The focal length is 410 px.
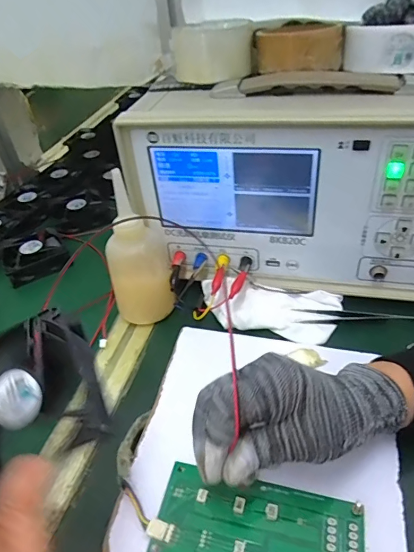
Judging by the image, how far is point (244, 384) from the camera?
26.0 centimetres

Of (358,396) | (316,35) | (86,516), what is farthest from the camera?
(316,35)

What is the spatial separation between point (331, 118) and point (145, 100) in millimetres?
203

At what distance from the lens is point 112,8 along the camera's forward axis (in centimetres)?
49.8

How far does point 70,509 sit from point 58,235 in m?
0.373

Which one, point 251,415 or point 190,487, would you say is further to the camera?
point 190,487

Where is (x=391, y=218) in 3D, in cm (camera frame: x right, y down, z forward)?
(16.7, -5.2, 37.5)

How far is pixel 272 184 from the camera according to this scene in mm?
385

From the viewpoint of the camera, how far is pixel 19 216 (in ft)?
2.038

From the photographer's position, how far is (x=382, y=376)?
29.4 cm

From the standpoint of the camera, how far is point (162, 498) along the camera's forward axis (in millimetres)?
292

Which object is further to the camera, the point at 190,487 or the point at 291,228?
the point at 291,228

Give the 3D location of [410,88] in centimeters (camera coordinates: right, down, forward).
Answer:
(17.3, -15.9, 35.1)

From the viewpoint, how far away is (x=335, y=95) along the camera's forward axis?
36.7cm

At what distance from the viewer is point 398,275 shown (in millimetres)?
411

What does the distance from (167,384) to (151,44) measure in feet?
1.339

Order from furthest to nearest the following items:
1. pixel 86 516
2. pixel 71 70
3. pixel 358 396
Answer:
pixel 71 70, pixel 86 516, pixel 358 396

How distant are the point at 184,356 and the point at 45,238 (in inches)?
11.67

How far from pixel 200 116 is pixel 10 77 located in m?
0.381

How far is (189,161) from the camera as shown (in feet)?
1.278

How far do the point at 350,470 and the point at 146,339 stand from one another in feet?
0.739

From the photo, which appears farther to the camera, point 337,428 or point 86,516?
point 86,516

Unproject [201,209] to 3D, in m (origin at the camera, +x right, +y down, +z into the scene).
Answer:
(-0.005, -0.067, 0.421)
